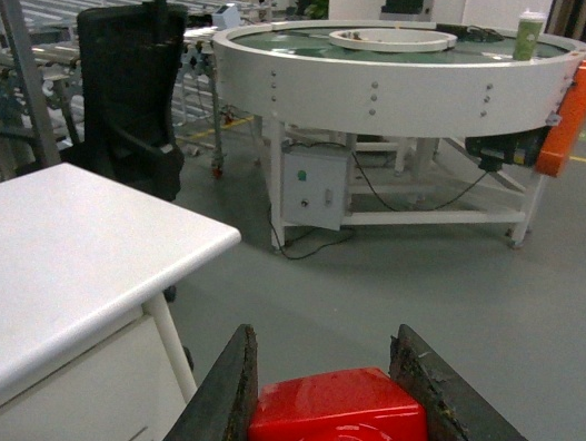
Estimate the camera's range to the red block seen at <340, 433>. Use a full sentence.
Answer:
Along the camera's viewing axis, the red block seen at <340, 433> is 0.072 meters out.
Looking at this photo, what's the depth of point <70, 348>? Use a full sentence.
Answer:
Seen from the camera, point <70, 348> lies at a depth of 0.485 meters.
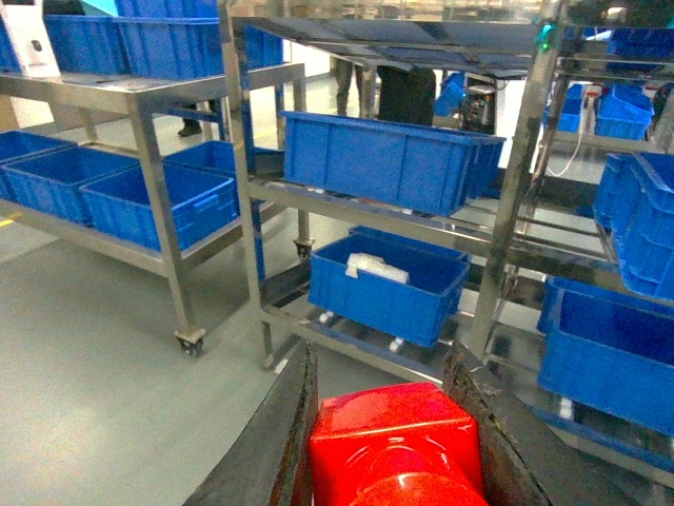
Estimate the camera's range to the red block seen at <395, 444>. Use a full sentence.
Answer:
Along the camera's viewing axis, the red block seen at <395, 444> is 0.078 meters out.
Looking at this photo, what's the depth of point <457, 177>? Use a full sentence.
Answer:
Seen from the camera, point <457, 177> lies at a depth of 0.897 meters.
